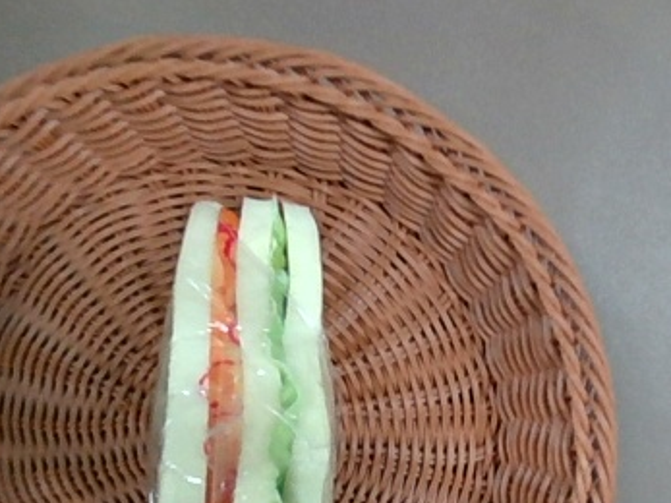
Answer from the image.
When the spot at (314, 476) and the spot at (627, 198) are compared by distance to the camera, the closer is the spot at (314, 476).
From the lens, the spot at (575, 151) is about 30.7 cm away.
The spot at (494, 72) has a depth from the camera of 31.1 cm.
